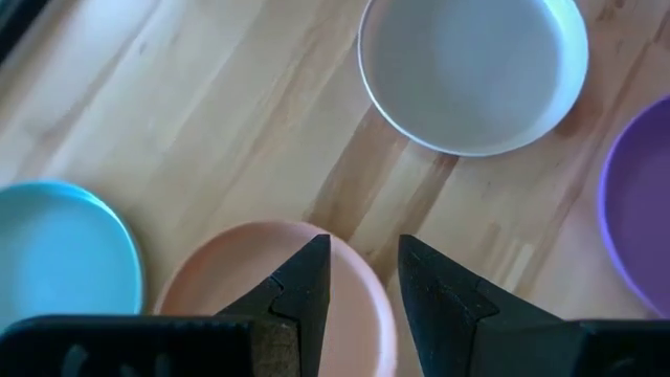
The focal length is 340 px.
Per the end effector's camera, does it need to go up or down to point at the tan plate @ [245, 252]?
Down.
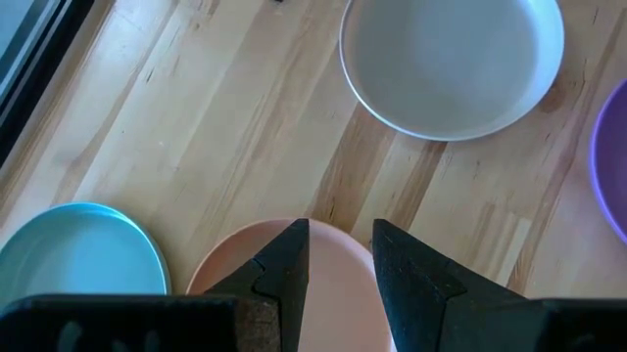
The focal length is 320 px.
Per the end effector's camera, does it need to go up or down to point at the round terracotta plate @ [345, 322]?
Down.
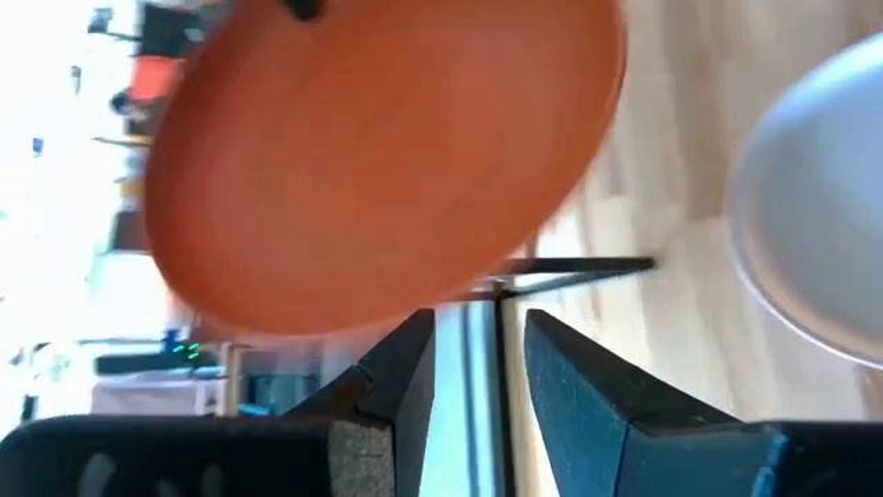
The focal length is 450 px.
Per the end effector's camera, does it need to go up or down to point at the round terracotta plate @ [381, 130]?
Up.
